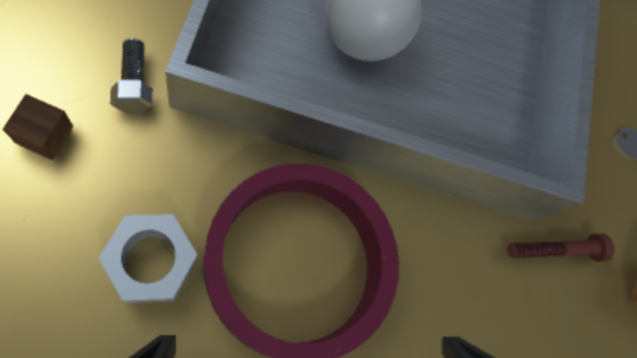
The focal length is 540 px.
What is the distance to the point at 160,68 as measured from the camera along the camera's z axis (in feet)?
0.960

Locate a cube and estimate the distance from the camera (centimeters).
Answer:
(39, 126), 24.9 centimeters

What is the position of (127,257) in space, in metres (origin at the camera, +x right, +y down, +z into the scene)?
(-0.094, 0.039, 0.263)

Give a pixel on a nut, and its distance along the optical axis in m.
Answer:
[135,234], 0.250 m

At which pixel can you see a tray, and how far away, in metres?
(463,60), 0.333 metres

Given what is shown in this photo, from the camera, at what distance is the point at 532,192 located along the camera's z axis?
10.91 inches

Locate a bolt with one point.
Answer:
(132, 80)

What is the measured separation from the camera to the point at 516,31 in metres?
0.347

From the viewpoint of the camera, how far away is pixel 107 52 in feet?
0.946

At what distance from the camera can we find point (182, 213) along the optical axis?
10.81 inches

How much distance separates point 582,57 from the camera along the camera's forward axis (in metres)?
0.300

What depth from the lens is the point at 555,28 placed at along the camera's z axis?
1.113 ft

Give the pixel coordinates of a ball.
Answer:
[372, 11]

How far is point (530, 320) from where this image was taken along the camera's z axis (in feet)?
0.986
